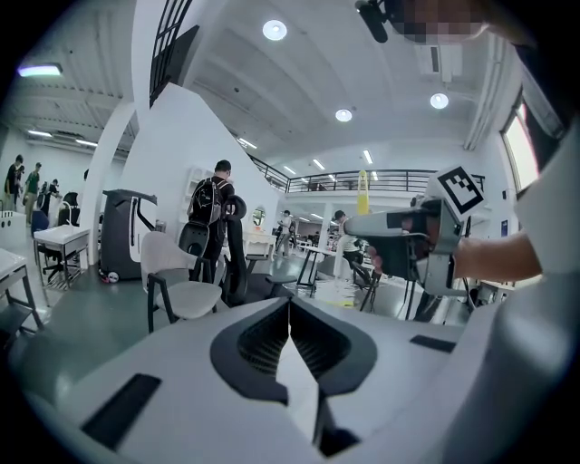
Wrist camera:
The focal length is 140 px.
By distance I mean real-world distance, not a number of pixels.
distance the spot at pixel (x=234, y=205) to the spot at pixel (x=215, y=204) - 53 centimetres
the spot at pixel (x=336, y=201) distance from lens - 473 centimetres
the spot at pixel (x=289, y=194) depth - 617 centimetres
